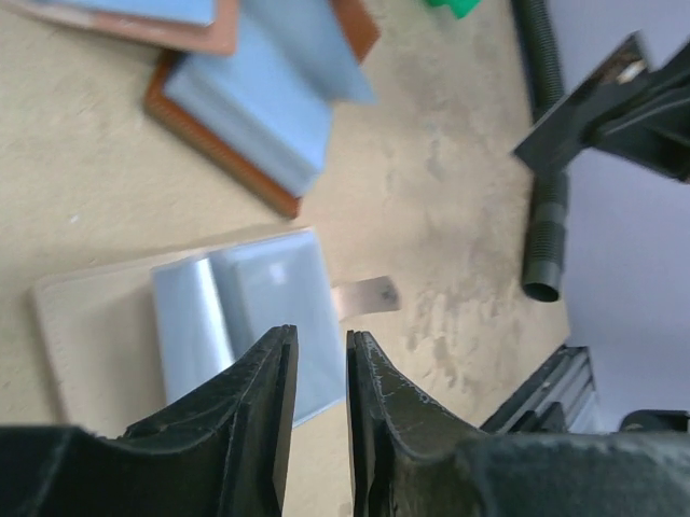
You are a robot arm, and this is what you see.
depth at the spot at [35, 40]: 18.4 cm.
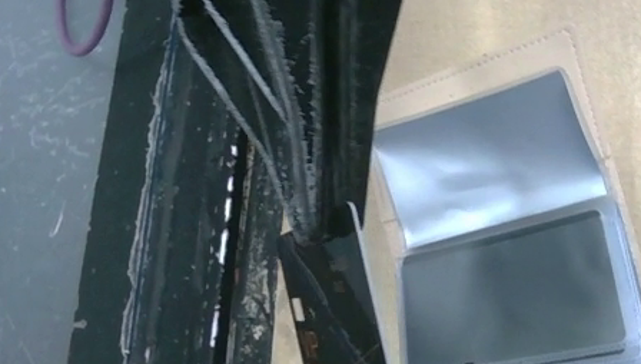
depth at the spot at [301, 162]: 16.3 cm.
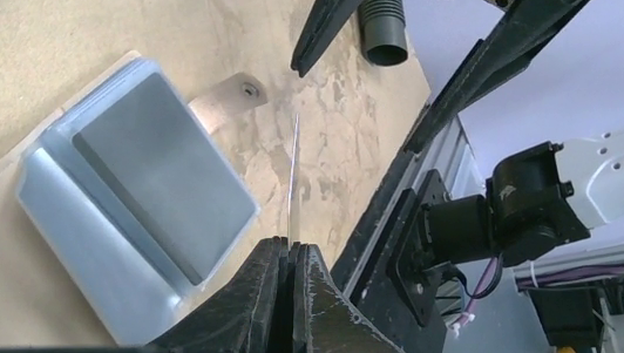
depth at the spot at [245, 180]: 31.2 cm.
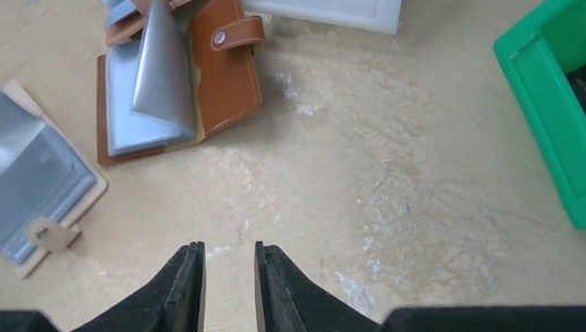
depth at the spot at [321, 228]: 33.3 cm.
